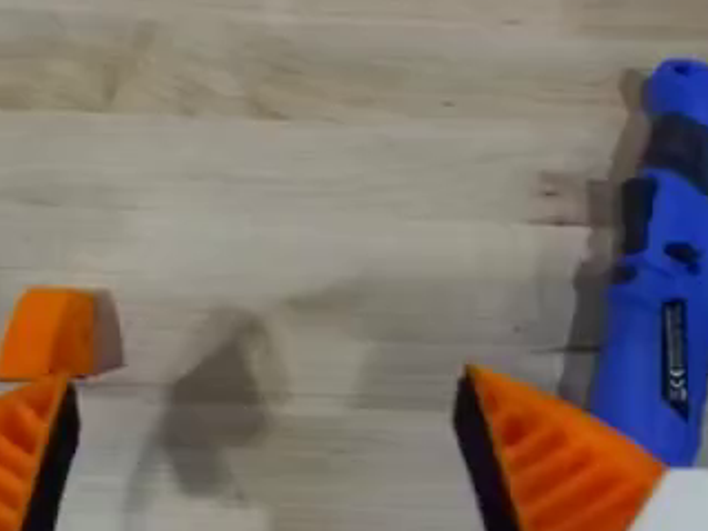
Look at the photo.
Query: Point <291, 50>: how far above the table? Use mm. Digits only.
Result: 0
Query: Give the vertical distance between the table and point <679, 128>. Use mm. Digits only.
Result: 33
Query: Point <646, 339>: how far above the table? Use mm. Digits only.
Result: 39
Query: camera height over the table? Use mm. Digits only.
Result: 391
